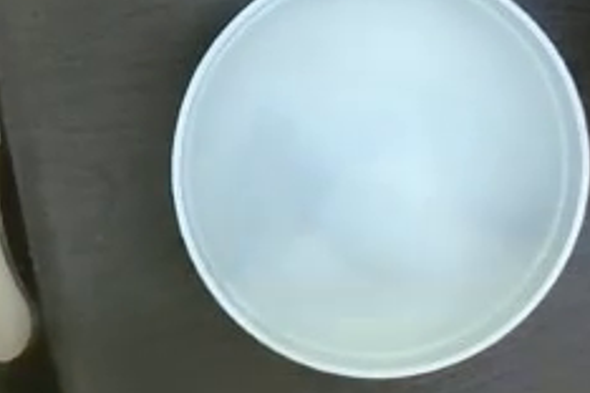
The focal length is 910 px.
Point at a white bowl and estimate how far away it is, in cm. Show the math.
Location: (381, 165)
Opposite edges: (172, 168), (588, 168)
Span in the image = 588 - 172 = 416 px
Physical span ~ 12.3 cm
Depth = focal length * physical span / span in the image = 910 * 12.3 / 416 = 26.9 cm
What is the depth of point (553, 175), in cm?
26.8
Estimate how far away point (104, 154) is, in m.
0.278
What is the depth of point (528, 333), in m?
0.306
